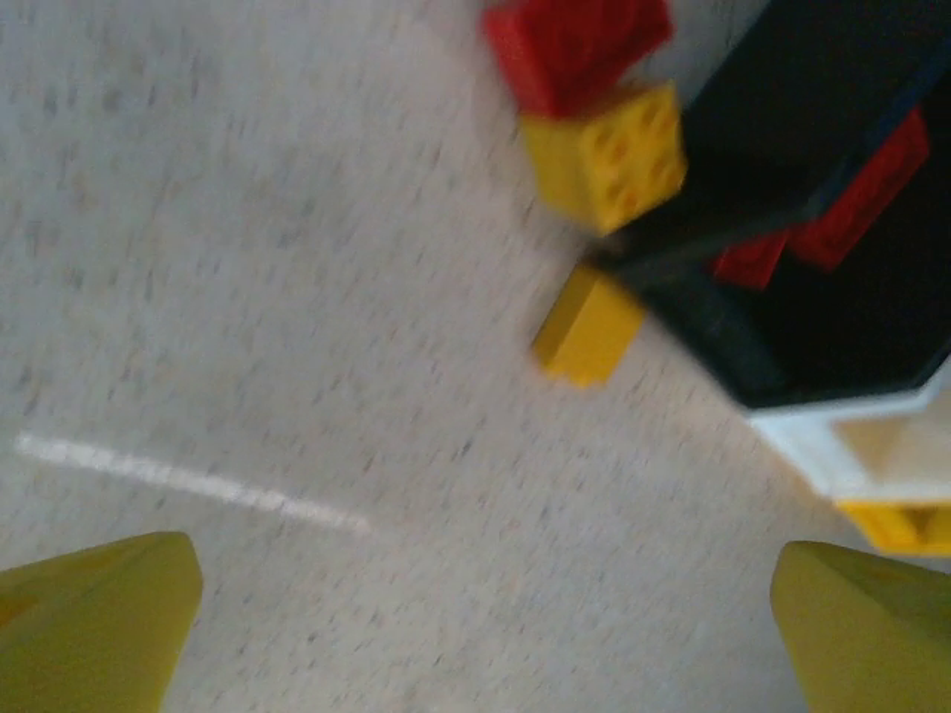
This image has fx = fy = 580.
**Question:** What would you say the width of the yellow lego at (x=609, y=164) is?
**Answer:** Roughly 4.7 centimeters.

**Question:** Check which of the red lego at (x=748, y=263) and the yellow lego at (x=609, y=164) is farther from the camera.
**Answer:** The red lego is further away.

